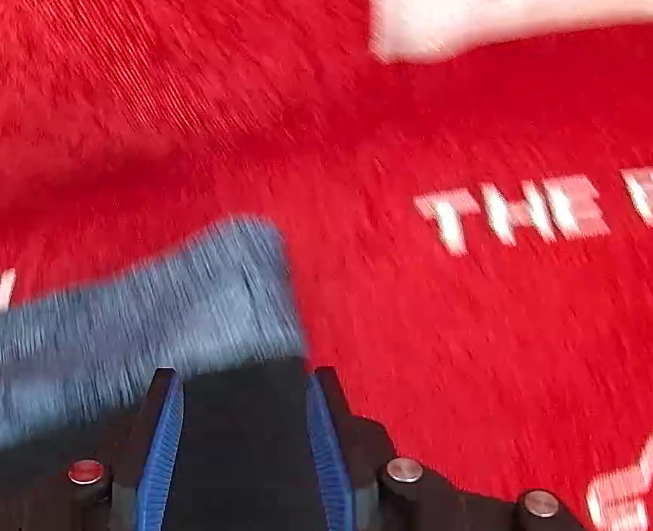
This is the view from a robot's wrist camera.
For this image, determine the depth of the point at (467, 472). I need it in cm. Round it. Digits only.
17
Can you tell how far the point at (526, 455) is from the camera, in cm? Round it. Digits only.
17
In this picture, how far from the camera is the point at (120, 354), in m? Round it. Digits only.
0.20
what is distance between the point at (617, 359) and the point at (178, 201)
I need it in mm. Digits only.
231
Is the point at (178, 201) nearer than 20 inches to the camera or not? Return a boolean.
True
